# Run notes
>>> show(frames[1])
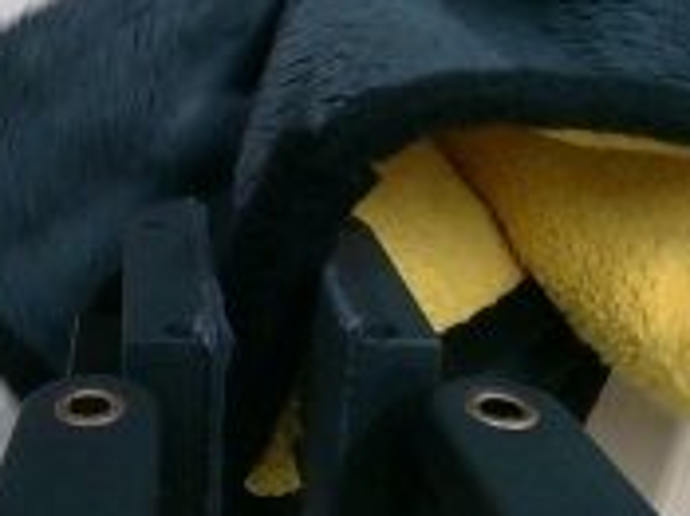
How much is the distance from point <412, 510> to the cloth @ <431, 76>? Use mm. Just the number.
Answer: 43
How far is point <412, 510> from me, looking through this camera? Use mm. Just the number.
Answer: 79
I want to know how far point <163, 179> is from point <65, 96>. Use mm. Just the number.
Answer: 27
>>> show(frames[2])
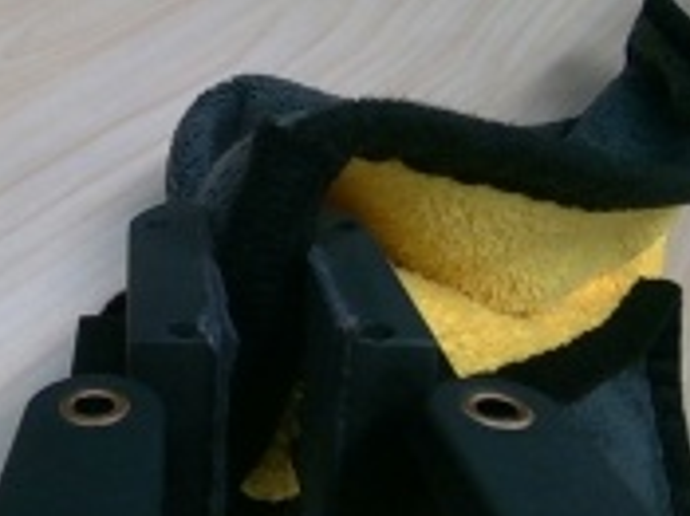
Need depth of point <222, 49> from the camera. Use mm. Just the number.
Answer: 323
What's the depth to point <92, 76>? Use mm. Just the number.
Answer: 292
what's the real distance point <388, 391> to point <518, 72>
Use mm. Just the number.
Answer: 310
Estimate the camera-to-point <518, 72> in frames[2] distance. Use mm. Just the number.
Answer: 368
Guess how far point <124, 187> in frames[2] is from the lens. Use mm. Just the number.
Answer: 262
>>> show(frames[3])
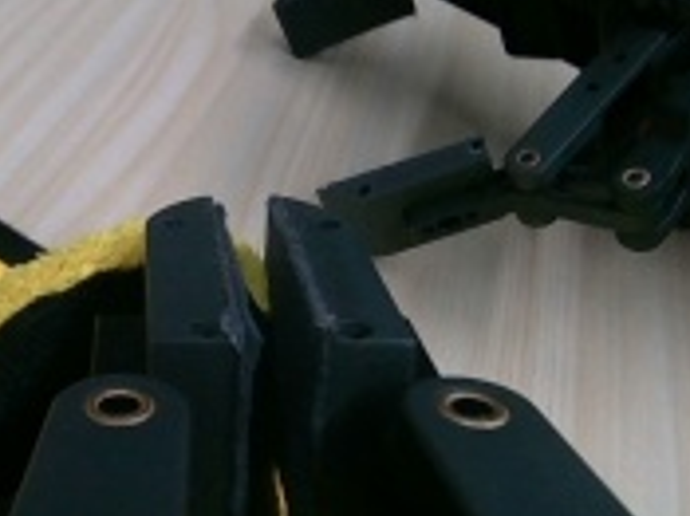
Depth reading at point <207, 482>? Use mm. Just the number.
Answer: 79
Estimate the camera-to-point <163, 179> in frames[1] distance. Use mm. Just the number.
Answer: 145
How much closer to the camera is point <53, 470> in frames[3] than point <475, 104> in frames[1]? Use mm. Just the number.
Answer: 31
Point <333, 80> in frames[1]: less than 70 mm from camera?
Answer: No
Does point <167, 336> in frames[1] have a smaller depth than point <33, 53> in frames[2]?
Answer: Yes
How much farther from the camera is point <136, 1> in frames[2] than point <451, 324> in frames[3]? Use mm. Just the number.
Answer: 102
